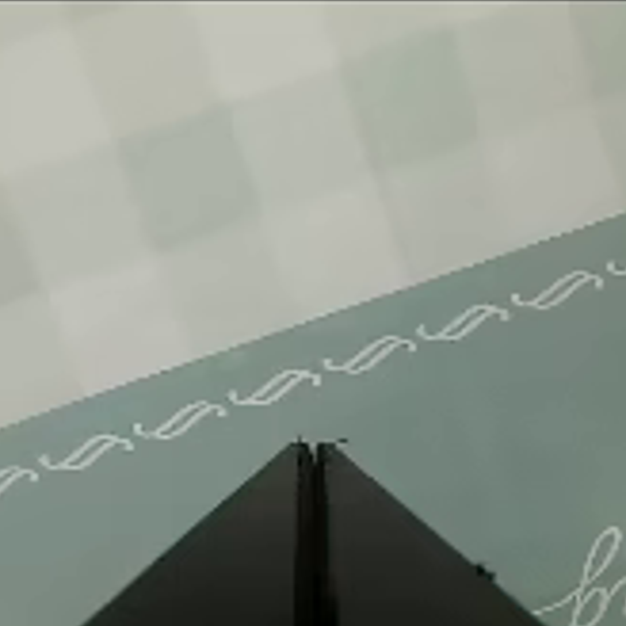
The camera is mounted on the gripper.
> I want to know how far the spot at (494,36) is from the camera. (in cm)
30.7
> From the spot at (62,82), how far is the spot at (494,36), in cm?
14.3
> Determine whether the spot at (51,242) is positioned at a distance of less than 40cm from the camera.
Yes
